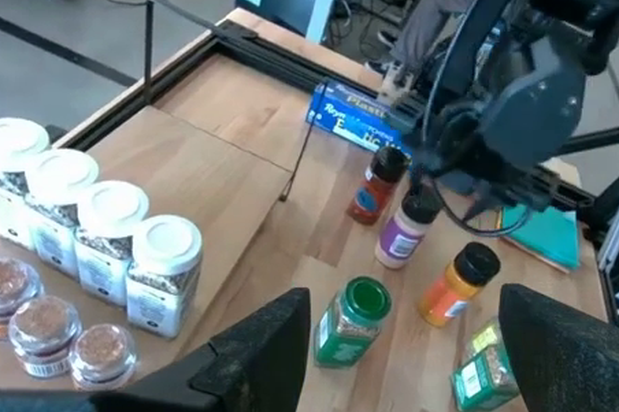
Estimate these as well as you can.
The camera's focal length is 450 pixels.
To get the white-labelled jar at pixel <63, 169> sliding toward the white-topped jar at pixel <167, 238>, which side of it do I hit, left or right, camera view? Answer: left
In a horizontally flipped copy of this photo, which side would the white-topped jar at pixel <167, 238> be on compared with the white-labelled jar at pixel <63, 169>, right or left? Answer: left
